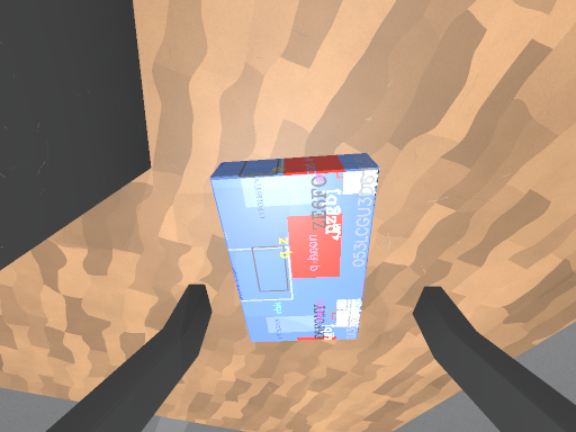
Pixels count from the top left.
What's the z-distance of the box at (298, 242) from the camera in cm?
around 11.4 cm
Of point (332, 358) and point (533, 30), which is a longer way from the camera?
point (332, 358)
Does point (388, 174) fall at a range of less than 6 cm from the camera? Write 1 for yes and 0 for no.
0
In this picture, how far from the camera is point (215, 55) in cm?
around 9.5 cm
Guess how far point (113, 180) is from the lens. (in cm)
around 9.1 cm
Measure how far point (546, 155) and the box at (298, 242) are from each other. (in cm)
around 12.4 cm
From the camera's point of view, is point (546, 155) more than 20 cm away? Write 1 for yes and 0 for no.
0
